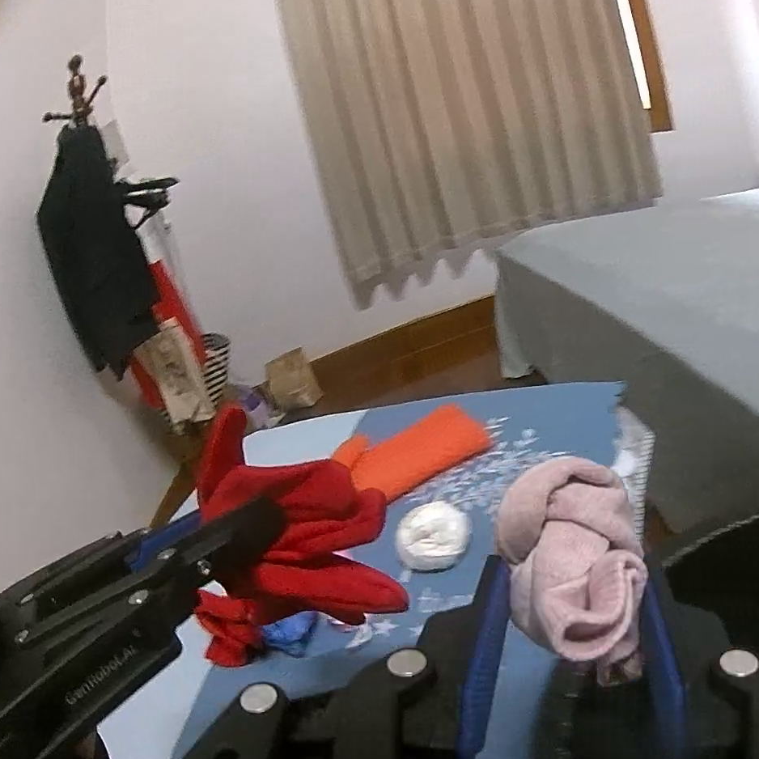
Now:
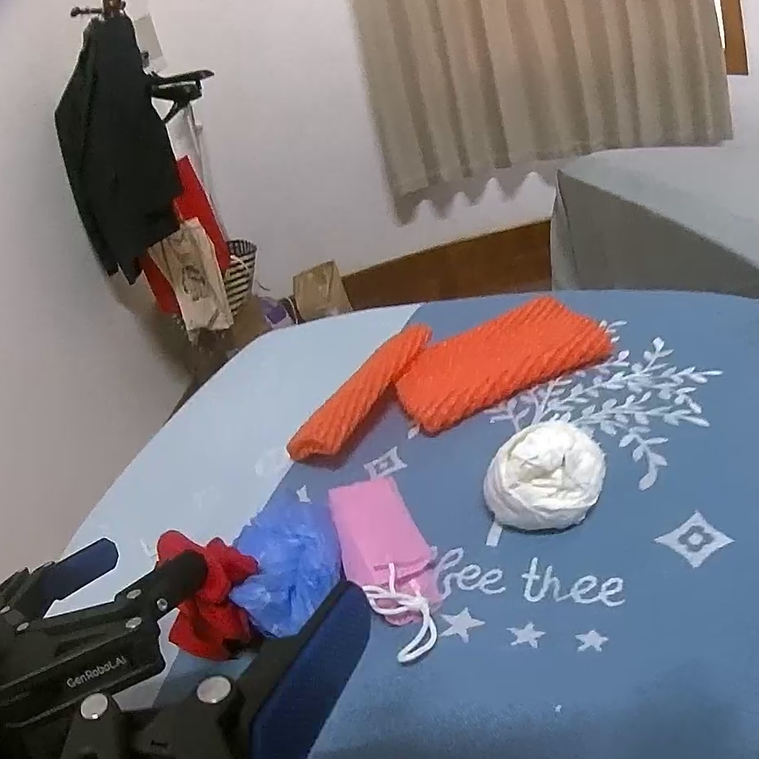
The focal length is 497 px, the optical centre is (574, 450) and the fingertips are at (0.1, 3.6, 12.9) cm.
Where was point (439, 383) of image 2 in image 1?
[375, 477]
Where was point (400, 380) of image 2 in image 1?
[350, 475]
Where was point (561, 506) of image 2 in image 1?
[439, 555]
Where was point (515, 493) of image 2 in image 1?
[411, 548]
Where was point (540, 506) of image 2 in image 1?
[426, 555]
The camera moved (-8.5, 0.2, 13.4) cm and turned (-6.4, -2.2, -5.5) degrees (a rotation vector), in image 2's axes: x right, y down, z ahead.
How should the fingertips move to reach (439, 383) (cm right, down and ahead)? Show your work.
Match in image 1: (375, 477)
Lens distortion: too large to triangulate
Depth ≈ 32.4 cm
Right of the camera ≈ -9.1 cm
Down from the camera ≈ -4.5 cm
From the fingertips = (right, down, depth) - fingertips = (-9.1, -4.5, 32.4) - (0.1, 3.6, 12.9) = (-9.2, -8.1, 19.5) cm
Between the fingers? no
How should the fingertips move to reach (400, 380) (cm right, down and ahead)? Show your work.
Match in image 1: (350, 475)
Lens distortion: too large to triangulate
Depth ≈ 33.4 cm
Right of the camera ≈ -12.3 cm
Down from the camera ≈ -4.9 cm
From the fingertips = (right, down, depth) - fingertips = (-12.3, -4.9, 33.4) - (0.1, 3.6, 12.9) = (-12.4, -8.5, 20.5) cm
Between the fingers? no
